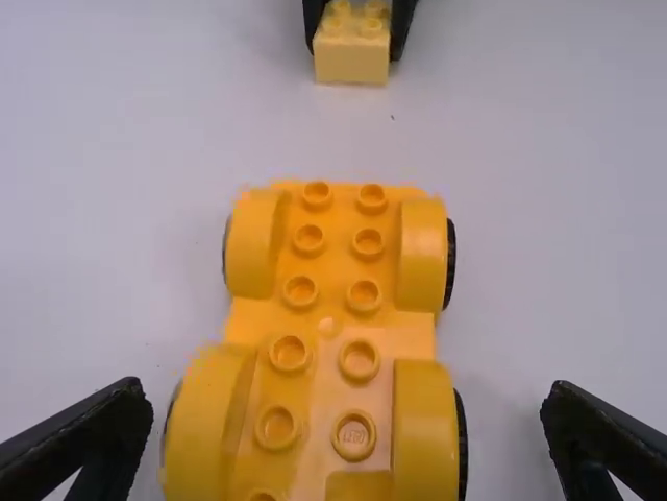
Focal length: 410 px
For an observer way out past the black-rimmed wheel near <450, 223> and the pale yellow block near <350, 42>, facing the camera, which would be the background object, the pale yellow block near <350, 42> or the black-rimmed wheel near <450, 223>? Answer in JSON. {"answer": "the black-rimmed wheel"}
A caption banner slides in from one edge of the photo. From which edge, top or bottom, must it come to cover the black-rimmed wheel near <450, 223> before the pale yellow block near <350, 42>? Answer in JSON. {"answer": "bottom"}
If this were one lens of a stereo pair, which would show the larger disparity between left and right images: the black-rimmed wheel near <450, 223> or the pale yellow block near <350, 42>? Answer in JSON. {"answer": "the black-rimmed wheel"}
